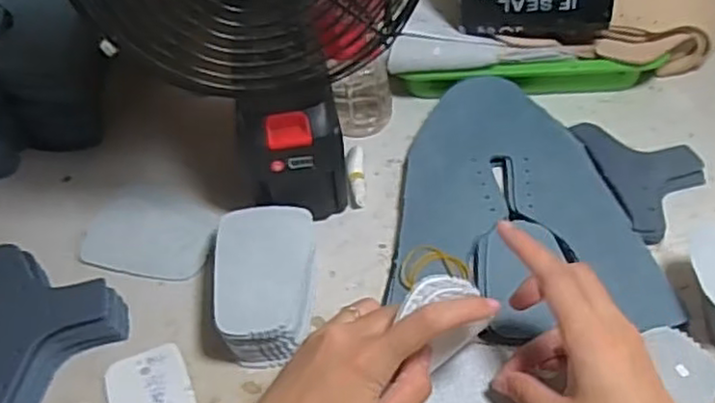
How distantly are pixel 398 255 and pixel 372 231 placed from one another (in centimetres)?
3.9

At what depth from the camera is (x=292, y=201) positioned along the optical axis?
0.51m

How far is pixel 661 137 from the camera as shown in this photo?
1.934 feet

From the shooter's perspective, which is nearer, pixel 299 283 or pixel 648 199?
pixel 299 283

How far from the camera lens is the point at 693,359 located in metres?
0.41

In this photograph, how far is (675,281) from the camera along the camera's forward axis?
0.48m

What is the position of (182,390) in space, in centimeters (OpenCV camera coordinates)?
(-11.5, 12.4, 44.7)

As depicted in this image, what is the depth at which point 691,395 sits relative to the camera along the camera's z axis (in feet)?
1.31

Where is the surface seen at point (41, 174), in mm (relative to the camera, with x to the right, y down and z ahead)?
(-277, -24, 599)

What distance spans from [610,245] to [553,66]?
0.615 ft

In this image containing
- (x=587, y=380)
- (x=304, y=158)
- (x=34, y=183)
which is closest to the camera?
(x=587, y=380)

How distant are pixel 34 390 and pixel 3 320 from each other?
52mm

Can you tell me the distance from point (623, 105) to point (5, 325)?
1.740 feet

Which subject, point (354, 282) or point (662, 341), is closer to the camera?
point (662, 341)

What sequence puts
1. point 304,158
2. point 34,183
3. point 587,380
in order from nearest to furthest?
point 587,380 → point 304,158 → point 34,183

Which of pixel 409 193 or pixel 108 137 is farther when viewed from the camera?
pixel 108 137

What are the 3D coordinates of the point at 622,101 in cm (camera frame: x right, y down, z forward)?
(24.2, -9.1, 62.0)

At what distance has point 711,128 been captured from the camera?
0.59m

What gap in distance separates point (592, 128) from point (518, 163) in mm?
85

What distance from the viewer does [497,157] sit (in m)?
0.56

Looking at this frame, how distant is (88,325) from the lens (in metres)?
0.46

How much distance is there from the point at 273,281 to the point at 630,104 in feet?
1.22

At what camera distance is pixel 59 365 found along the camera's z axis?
458 mm
